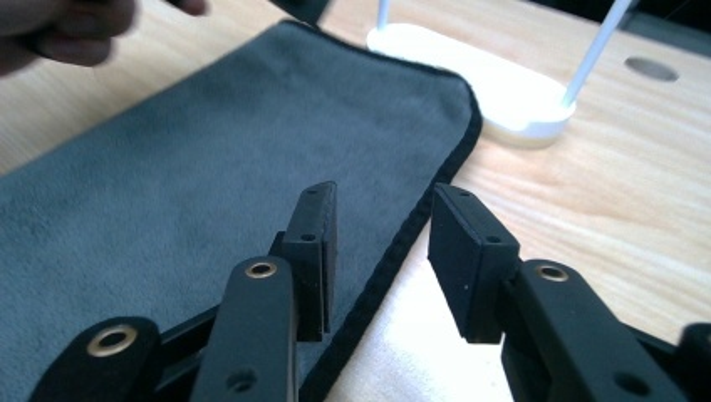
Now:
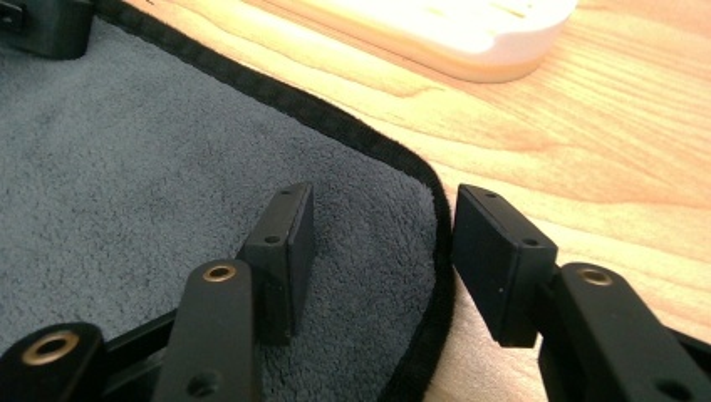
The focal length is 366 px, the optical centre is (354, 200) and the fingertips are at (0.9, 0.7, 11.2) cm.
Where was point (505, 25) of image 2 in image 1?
[534, 117]
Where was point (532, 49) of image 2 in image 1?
[548, 132]
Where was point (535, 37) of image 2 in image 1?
[551, 126]
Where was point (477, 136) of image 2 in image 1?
[514, 174]
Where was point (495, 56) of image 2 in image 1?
[527, 133]
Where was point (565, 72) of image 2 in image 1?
[568, 149]
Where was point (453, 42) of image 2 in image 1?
[504, 123]
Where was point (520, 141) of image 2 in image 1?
[539, 179]
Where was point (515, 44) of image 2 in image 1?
[539, 128]
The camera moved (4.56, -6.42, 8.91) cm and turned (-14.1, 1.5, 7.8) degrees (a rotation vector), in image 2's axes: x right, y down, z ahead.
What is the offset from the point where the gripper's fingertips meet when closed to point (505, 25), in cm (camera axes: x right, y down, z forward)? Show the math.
Match in image 1: (534, 117)
Lens distortion: small
Corrected for the turn = (534, 117) rotated by (14.1, -1.5, -7.8) degrees = (519, -10)
Shift in y = -10 - 25 = -35 px
Pixels from centre = -10 - 200 = -210 px
Depth = (focal length * move down - pixels from centre * move ahead) / shift = (366 * (-6.42) - (-210) * 8.91) / (-35) = (-2349.72 - (-1871.1)) / (-35) = -478.62 / (-35) = 13.7 cm
Right of the camera = (x - centre x) * depth / focal length = (505 - 354) * 13.7 / 366 = 5.7 cm
Down from the camera = (y - centre y) * depth / focal length = (25 - 200) * 13.7 / 366 = -6.6 cm
From the fingertips = (right, down, depth) - fingertips = (5.7, -6.6, 13.7) - (0.9, 0.7, 11.2) = (4.8, -7.3, 2.5) cm
Between the fingers? no
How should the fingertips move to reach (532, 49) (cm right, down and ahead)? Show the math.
Match in image 1: (548, 132)
Lens distortion: small
Corrected for the turn = (548, 132) rotated by (14.1, -1.5, -7.8) degrees = (535, 6)
Shift in y = 6 - 49 = -43 px
Pixels from centre = 6 - 200 = -194 px
Depth = (focal length * move down - pixels from centre * move ahead) / shift = (366 * (-6.42) - (-194) * 8.91) / (-43) = (-2349.72 - (-1728.54)) / (-43) = -621.18 / (-43) = 14.4 cm
Right of the camera = (x - centre x) * depth / focal length = (532 - 354) * 14.4 / 366 = 7.0 cm
Down from the camera = (y - centre y) * depth / focal length = (49 - 200) * 14.4 / 366 = -5.9 cm
From the fingertips = (right, down, depth) - fingertips = (7.0, -5.9, 14.4) - (0.9, 0.7, 11.2) = (6.1, -6.6, 3.2) cm
Between the fingers? no
